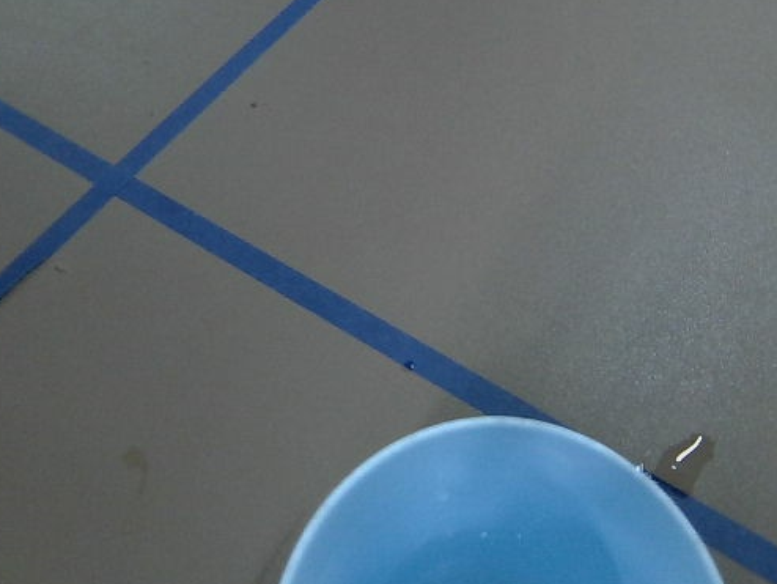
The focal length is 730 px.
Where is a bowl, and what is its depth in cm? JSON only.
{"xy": [483, 531], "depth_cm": 18.0}
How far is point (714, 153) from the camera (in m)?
0.273
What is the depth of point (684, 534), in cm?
12.8
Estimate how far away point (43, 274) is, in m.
0.253
